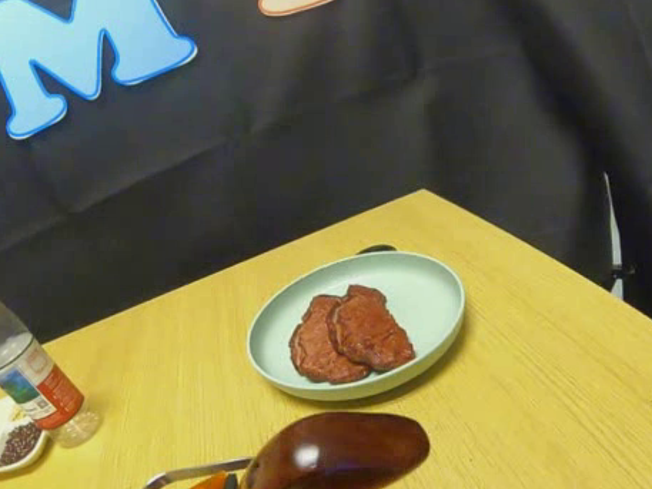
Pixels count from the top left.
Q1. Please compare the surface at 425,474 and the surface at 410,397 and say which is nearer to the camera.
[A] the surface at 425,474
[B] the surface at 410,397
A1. A

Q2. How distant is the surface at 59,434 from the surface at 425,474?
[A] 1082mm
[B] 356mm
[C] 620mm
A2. B

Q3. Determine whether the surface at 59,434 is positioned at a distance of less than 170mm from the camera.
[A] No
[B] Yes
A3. A

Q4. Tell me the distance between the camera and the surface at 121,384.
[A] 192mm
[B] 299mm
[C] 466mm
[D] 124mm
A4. C

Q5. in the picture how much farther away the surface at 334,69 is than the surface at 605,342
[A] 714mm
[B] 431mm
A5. B

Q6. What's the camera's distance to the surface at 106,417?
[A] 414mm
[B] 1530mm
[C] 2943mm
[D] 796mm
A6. A

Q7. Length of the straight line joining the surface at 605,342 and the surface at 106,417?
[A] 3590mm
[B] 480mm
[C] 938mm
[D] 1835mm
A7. B

